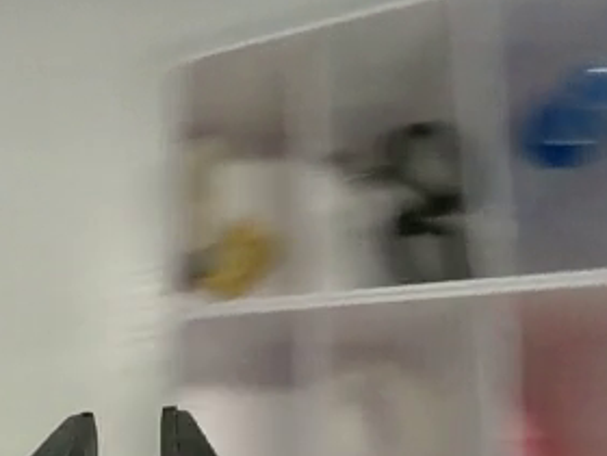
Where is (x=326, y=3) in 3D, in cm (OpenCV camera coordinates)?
(0.9, -10.0, 40.3)

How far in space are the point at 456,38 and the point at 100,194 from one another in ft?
0.54

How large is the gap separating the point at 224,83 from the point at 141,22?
9.6 centimetres

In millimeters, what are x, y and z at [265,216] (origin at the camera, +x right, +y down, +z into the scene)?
(-17, -5, 368)

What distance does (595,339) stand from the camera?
0.873 feet

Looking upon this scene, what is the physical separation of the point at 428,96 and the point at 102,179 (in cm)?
14.7

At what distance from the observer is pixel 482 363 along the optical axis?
0.27 meters

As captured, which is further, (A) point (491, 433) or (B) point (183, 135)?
(B) point (183, 135)

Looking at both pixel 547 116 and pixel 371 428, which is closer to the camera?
pixel 547 116

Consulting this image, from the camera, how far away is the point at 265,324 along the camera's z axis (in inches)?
11.35

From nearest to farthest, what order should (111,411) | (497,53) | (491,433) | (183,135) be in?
(491,433), (497,53), (111,411), (183,135)

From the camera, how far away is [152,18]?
0.40m

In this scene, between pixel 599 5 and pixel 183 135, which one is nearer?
pixel 599 5

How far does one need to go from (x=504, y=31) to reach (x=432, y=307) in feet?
0.28

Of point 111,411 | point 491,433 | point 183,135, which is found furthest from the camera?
point 183,135

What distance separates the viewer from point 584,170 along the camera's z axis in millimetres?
279

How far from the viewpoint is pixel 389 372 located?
1.163ft

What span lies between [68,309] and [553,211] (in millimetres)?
196

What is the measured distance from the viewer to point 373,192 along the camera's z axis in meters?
0.37

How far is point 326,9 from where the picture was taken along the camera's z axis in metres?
0.40

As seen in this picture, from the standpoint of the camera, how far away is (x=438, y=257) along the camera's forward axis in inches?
11.59

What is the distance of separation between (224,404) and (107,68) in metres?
0.16

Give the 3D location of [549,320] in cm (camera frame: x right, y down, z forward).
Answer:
(7.0, 2.7, 25.9)
